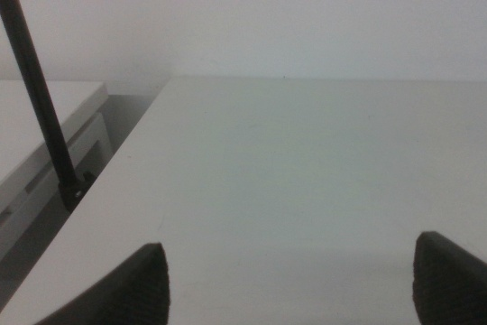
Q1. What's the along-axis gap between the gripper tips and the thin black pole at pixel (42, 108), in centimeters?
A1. approximately 28.2 centimeters

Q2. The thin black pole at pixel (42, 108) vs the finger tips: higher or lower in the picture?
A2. higher

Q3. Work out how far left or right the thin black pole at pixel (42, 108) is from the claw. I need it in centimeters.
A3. left: 22.8 centimeters

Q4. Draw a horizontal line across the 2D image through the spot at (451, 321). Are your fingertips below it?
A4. no

